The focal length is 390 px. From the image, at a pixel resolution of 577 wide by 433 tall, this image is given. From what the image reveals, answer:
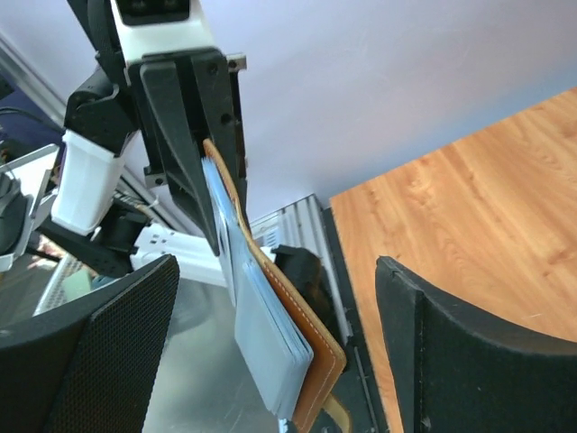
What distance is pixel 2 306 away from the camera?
3253 mm

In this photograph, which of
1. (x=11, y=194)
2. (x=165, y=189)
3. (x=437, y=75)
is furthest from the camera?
(x=165, y=189)

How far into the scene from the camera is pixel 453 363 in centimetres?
7.8

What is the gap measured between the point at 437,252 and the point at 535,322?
0.169 meters

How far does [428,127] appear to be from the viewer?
769mm

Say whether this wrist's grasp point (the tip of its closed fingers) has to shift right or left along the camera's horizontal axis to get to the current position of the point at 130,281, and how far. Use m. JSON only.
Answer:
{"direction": "left", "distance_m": 0.041}

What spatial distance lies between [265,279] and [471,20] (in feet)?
2.216

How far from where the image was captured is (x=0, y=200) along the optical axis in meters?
0.541

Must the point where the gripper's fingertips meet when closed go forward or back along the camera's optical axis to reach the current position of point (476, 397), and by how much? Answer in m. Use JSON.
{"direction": "back", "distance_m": 0.080}

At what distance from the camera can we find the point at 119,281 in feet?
0.376

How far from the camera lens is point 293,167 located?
0.805 m

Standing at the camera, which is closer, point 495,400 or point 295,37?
point 495,400

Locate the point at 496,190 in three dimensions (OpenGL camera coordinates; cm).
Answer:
(34.1, 4.2, -63.0)

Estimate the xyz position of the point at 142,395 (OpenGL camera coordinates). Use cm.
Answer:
(-4.3, -5.3, -11.5)

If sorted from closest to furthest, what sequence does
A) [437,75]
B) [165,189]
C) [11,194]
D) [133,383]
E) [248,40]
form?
[133,383] → [11,194] → [248,40] → [437,75] → [165,189]

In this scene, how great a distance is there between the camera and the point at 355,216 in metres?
0.748

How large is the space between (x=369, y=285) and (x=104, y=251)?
39.4cm

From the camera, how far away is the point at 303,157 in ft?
2.598

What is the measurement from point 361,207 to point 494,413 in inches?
27.62

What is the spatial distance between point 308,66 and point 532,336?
0.664 meters

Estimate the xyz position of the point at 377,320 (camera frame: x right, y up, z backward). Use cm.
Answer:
(13.2, -15.5, -57.7)

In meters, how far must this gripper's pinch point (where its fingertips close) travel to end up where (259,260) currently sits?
0.033

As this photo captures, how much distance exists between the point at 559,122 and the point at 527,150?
0.078 metres

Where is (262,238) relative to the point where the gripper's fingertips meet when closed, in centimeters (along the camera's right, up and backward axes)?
(-5.0, -2.8, -68.6)

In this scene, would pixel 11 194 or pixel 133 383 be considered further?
pixel 11 194

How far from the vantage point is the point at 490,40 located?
670 mm

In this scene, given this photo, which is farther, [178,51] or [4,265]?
[4,265]
